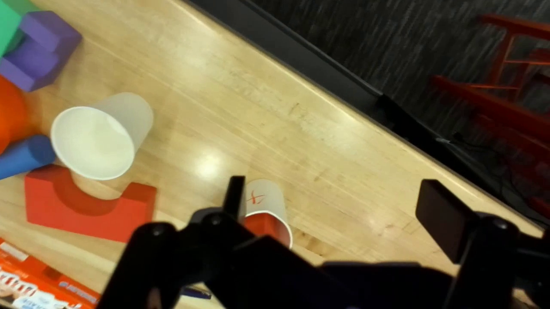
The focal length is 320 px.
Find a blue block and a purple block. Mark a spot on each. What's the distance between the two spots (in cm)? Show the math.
Blue block: pixel (25, 155), depth ≈ 37.0 cm
Purple block: pixel (41, 50), depth ≈ 33.8 cm
Gap in the image plane ≈ 12.1 cm
Depth gap = 37.0 - 33.8 = 3.2 cm
Straight-line distance = sqrt(gap in the image plane^2 + depth gap^2) = sqrt(12.1^2 + 3.2^2) = 12.5 cm
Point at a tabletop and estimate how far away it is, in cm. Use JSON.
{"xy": [339, 168], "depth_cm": 41.8}
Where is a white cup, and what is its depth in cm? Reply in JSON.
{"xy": [267, 196], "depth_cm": 38.8}
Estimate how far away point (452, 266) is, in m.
0.502
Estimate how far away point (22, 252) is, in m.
0.485
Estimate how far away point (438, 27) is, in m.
1.283
